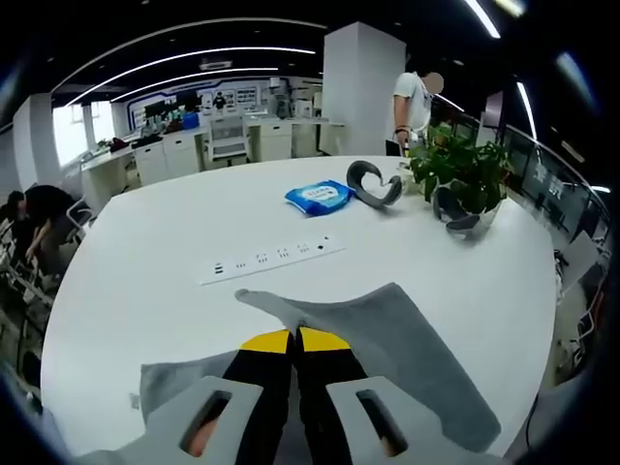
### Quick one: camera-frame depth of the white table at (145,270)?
322 mm

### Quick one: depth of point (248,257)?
376 mm

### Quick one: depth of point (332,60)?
2678 mm

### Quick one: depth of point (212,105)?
4358 mm

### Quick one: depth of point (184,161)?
2049 mm

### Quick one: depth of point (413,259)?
386 mm

